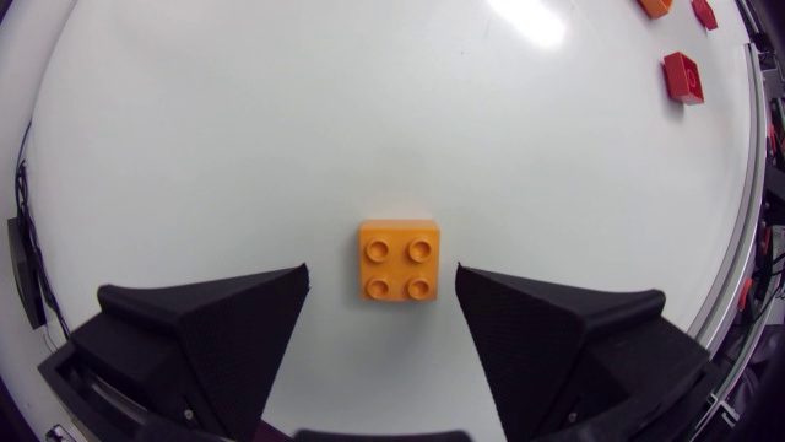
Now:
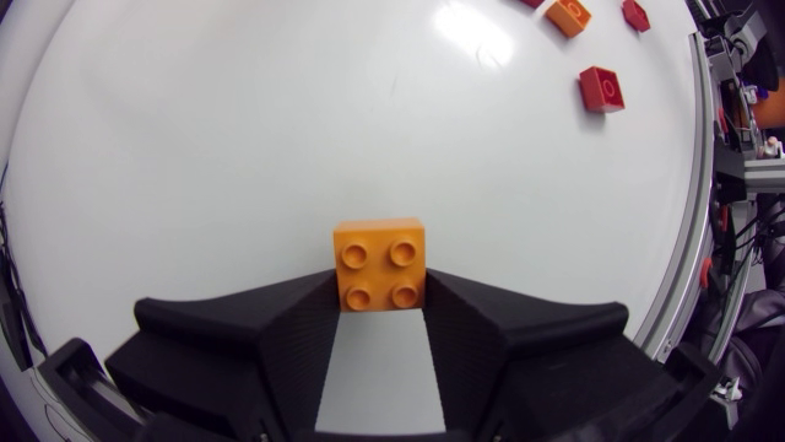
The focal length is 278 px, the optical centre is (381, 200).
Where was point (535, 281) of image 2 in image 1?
[611, 276]
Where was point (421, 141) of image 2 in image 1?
[517, 97]
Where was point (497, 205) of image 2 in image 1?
[589, 184]
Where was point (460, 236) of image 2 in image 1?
[550, 214]
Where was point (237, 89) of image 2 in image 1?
[295, 18]
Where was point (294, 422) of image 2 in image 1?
on the gripper
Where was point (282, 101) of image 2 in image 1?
[352, 33]
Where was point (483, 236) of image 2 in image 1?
[573, 217]
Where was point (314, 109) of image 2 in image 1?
[392, 45]
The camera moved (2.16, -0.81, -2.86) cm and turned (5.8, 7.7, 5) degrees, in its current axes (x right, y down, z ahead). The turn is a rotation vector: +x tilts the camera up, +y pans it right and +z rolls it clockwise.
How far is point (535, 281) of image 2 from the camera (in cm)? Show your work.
In image 1: (611, 276)
Lens distortion: too large to triangulate
Depth ≈ 16.3 cm
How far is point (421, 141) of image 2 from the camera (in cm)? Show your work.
In image 1: (517, 97)
Lens distortion: too large to triangulate
Depth ≈ 15.6 cm
